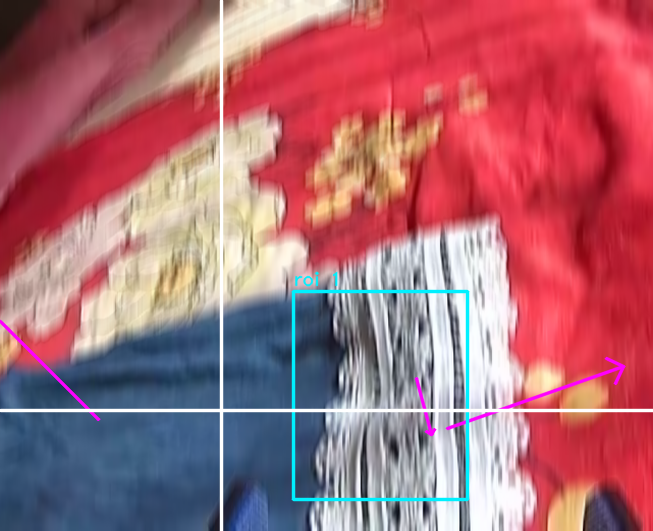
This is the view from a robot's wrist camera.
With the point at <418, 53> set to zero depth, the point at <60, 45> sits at 0.920 m.
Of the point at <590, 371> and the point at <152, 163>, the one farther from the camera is the point at <152, 163>.
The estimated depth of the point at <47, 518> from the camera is 0.239 m.
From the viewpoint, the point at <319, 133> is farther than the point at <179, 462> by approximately 0.185 m.
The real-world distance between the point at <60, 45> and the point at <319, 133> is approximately 1.243 m.
